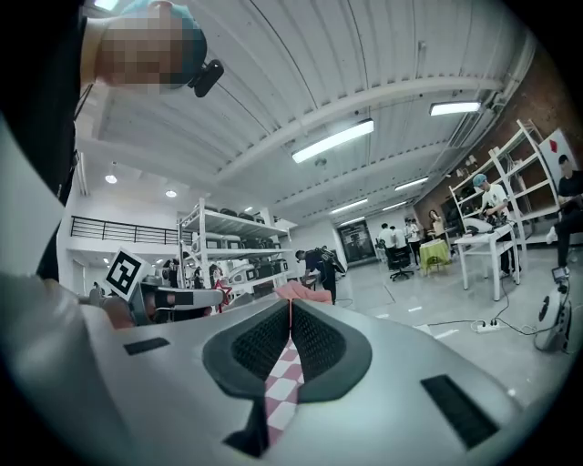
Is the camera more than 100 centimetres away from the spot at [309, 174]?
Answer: yep
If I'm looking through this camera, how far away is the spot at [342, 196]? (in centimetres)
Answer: 442.8 centimetres
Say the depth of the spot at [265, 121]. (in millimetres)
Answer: 1517 millimetres
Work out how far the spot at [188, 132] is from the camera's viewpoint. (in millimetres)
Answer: 1308 millimetres
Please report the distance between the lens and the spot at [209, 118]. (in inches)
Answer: 49.2 inches
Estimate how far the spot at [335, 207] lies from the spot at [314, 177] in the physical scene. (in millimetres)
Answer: 2381 millimetres
